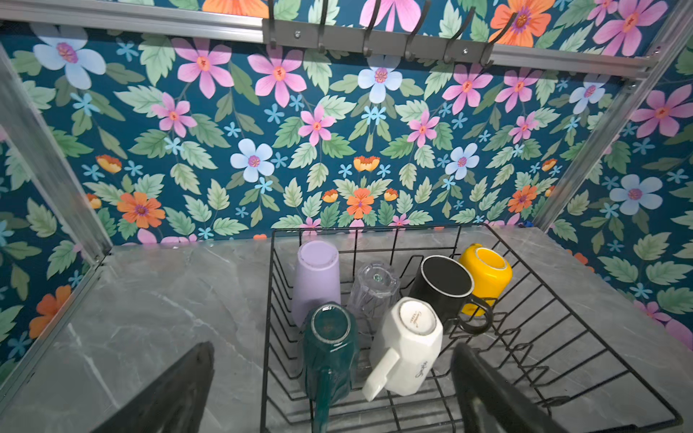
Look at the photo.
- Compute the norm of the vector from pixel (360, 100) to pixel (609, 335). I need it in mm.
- Approximately 644 mm
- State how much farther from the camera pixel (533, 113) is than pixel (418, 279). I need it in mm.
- Approximately 173 mm
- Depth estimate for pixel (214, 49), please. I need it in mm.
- Approximately 397 mm
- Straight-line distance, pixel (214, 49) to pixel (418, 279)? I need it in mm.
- Approximately 483 mm
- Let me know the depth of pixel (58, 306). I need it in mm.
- Approximately 464 mm
